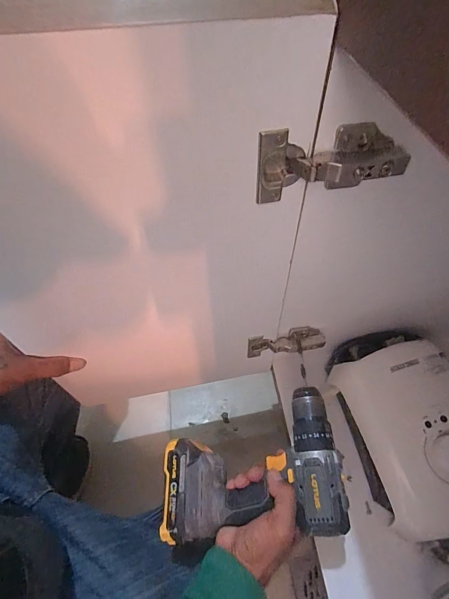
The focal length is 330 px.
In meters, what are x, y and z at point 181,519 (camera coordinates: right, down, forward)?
(-0.051, 0.263, 0.386)

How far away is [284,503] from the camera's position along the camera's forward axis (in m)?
0.35

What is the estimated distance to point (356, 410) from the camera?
0.47 m

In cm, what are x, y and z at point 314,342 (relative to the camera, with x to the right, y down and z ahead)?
(14.1, 6.8, 50.0)

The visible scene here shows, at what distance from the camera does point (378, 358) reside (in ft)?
1.51

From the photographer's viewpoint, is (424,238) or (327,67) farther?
(424,238)

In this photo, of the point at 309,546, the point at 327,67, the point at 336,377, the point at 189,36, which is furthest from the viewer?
the point at 309,546

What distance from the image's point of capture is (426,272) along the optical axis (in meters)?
0.46

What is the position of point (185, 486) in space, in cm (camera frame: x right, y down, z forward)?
(-4.8, 23.4, 40.6)

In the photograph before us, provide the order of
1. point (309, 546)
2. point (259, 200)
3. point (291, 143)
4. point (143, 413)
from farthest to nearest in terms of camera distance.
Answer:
point (143, 413) > point (309, 546) > point (259, 200) > point (291, 143)

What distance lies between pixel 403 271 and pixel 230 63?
37.5 centimetres

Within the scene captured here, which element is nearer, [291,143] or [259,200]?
[291,143]

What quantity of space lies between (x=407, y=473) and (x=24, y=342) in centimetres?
50.3

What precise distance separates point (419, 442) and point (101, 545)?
0.42 meters

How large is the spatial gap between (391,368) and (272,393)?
332 millimetres

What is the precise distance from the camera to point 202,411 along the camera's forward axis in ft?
2.38

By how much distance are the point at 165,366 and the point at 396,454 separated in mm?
347

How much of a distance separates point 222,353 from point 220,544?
0.776 ft

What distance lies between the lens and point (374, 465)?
43.9 cm

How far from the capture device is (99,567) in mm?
389

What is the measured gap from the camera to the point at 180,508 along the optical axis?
1.292 ft

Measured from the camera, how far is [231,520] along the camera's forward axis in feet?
1.26
